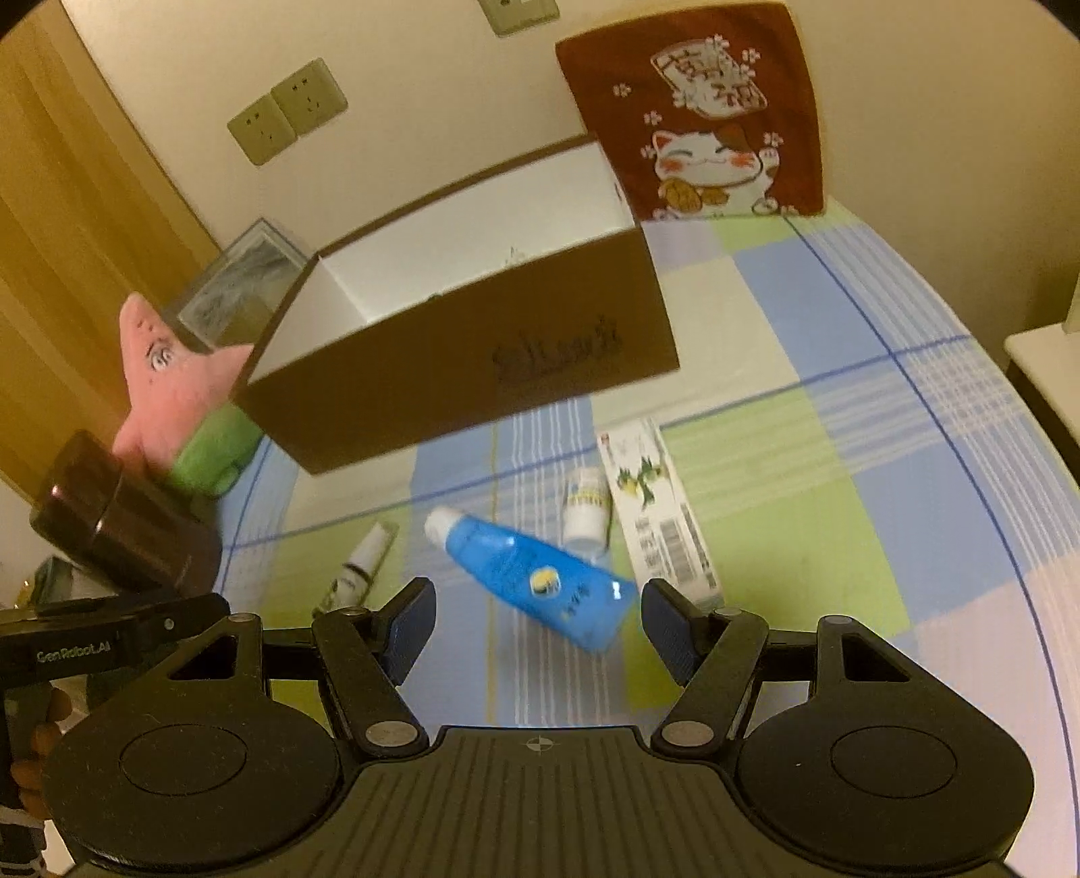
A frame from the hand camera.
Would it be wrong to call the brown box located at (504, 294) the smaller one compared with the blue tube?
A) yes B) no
A
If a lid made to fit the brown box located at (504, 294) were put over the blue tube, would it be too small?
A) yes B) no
B
